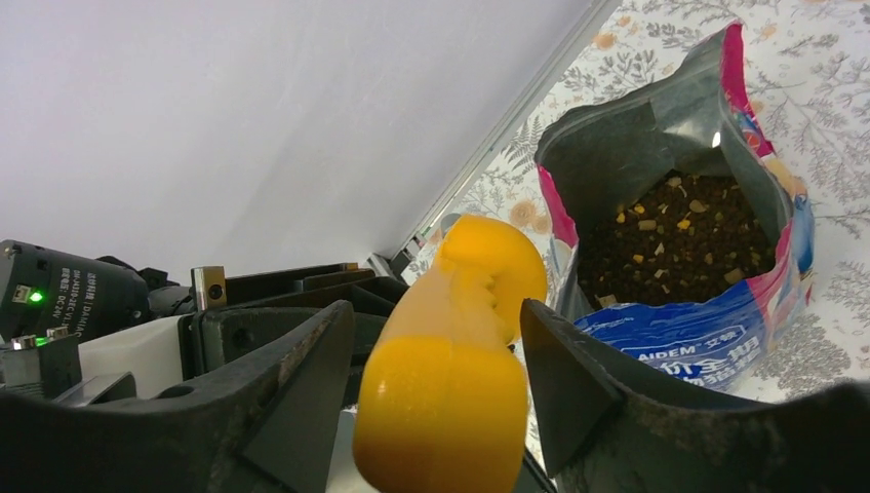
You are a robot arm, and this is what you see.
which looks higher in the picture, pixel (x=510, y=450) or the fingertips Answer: the fingertips
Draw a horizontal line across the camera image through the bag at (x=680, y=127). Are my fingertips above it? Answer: no
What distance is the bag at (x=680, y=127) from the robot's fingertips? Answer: 277 millimeters
